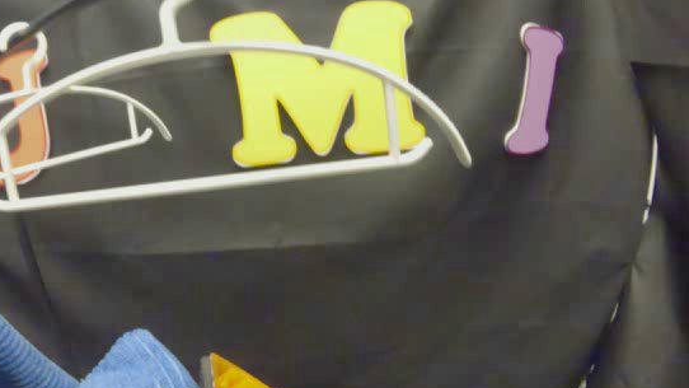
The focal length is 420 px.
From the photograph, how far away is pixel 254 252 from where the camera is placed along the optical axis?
74.6 centimetres

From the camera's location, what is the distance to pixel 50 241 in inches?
25.71

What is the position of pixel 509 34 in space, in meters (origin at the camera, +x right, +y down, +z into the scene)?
(0.355, -0.335, 0.709)

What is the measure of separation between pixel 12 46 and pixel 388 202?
658 mm

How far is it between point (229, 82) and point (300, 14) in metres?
0.183

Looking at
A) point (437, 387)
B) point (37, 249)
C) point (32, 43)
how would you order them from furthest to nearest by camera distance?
point (437, 387) → point (37, 249) → point (32, 43)

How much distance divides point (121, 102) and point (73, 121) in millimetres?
102

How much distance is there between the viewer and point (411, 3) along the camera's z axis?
65.9 cm

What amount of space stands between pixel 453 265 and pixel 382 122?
0.363 metres

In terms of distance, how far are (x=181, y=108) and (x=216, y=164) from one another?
0.129 meters

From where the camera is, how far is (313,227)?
2.478 ft

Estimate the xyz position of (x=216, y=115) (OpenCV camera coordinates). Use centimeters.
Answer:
(-21.4, -15.6, 66.9)

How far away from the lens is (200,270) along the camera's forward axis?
734mm

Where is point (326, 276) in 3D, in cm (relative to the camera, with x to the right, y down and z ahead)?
(-3.1, 18.2, 79.3)

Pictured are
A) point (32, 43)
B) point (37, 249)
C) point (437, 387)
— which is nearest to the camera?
point (32, 43)

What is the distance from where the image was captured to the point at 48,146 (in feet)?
1.907

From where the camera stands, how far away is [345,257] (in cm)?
78.8

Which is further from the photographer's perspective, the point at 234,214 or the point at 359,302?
the point at 359,302

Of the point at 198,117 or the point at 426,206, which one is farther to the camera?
the point at 426,206

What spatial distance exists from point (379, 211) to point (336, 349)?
0.365 meters

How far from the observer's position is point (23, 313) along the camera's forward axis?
0.616 meters

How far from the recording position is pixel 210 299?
2.487ft
